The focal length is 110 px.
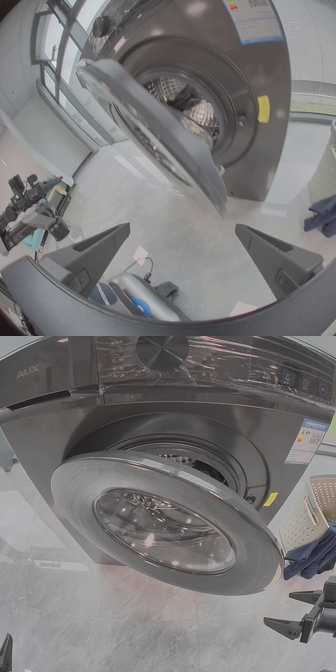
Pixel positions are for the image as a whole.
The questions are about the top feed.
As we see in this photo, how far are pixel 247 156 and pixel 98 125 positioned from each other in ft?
9.38

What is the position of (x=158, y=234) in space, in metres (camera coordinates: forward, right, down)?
(0.624, -0.061, 0.392)

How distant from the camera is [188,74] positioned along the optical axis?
183 mm

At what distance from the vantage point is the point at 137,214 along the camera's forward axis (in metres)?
0.81

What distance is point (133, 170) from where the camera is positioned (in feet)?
4.09

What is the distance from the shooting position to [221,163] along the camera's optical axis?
1.163ft

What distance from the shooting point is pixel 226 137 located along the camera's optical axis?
264 millimetres

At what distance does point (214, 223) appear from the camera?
0.50 meters

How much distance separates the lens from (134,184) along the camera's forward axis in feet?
3.49

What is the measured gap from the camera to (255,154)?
244 millimetres

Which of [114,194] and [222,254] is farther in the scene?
[114,194]

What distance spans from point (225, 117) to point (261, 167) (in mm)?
189

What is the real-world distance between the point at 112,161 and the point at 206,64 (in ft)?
6.43

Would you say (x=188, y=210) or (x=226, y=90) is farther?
(x=188, y=210)

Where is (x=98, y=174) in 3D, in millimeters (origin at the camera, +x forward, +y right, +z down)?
(1848, -1227, 108)

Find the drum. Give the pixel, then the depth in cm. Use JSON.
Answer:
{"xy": [188, 109], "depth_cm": 57.2}

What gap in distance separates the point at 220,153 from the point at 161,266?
628mm

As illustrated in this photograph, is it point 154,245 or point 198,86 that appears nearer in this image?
point 198,86
